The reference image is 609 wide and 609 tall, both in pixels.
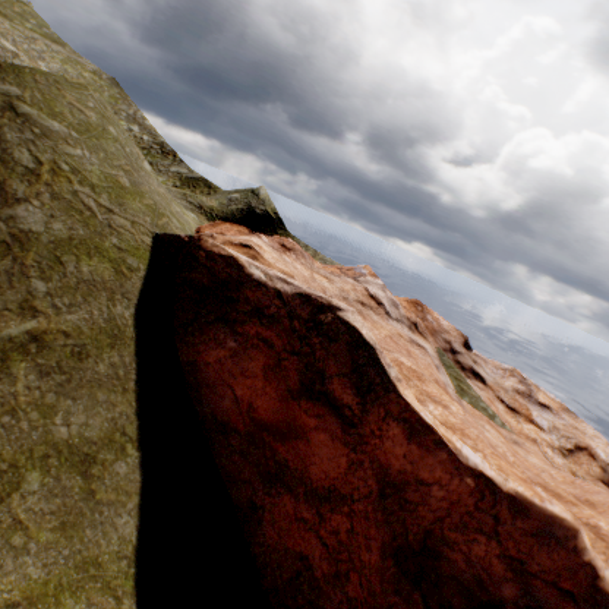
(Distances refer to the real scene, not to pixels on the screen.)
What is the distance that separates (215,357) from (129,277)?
487 centimetres

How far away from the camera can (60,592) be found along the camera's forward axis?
1223 cm

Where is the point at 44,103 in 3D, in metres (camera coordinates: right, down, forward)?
(-11.72, -9.08, 20.58)

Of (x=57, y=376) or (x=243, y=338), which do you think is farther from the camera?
(x=243, y=338)

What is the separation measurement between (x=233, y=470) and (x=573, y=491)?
19195mm

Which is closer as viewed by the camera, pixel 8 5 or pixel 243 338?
pixel 243 338

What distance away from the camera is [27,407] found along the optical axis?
1402cm

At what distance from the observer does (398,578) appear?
15985 millimetres

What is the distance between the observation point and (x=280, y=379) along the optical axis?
18360 millimetres

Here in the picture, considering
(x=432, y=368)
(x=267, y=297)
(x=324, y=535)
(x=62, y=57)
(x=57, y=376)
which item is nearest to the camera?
(x=57, y=376)

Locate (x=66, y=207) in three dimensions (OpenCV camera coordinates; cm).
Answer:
(-938, -385, 1812)

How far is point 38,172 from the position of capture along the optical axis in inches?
705

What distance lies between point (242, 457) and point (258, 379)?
3010mm

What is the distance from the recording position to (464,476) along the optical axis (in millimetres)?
16670

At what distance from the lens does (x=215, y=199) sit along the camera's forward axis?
135ft

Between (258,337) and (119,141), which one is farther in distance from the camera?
(119,141)

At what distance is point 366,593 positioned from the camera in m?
15.5

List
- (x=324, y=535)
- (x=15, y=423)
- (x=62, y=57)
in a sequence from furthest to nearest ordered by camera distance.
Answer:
(x=62, y=57)
(x=324, y=535)
(x=15, y=423)

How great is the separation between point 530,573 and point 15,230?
73.9 feet

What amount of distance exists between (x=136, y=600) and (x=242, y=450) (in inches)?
236

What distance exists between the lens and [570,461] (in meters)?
32.9

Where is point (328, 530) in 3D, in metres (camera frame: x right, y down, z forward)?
(0.82, 7.83, 16.48)

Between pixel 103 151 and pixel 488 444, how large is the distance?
21741 millimetres
